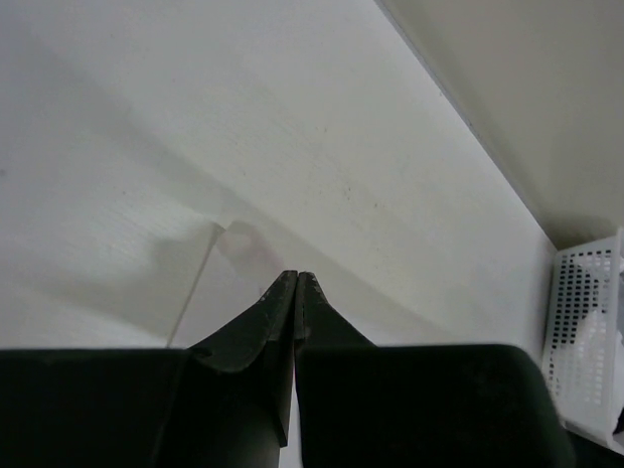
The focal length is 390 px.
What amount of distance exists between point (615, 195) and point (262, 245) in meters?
0.59

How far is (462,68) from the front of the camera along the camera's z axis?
0.49 m

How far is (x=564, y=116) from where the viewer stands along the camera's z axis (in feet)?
1.64

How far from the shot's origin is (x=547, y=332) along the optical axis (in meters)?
0.67

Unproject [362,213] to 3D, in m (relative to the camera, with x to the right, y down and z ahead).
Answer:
(0.049, -0.019, 0.381)

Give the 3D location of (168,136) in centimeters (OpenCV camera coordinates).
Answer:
(-9.6, -6.5, 26.0)

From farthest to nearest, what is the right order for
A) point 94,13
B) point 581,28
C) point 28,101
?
1. point 581,28
2. point 94,13
3. point 28,101

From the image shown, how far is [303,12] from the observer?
0.35m

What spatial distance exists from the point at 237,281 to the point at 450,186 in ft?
1.05

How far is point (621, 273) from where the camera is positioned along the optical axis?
666 millimetres

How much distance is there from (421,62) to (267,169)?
0.903 ft

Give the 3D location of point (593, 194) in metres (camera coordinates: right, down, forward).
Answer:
(0.441, -0.062, 0.614)

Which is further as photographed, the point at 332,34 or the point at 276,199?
the point at 332,34

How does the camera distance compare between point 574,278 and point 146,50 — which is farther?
point 574,278

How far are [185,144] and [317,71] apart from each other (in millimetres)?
151

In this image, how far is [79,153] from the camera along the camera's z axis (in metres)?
0.23

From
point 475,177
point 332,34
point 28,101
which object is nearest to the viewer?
point 28,101

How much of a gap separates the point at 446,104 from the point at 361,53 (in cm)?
16.0

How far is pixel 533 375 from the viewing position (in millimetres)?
32

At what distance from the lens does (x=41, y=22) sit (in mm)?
217

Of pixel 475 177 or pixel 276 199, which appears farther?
pixel 475 177

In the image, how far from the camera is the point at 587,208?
2.132 feet

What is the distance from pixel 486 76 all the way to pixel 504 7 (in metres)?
0.10
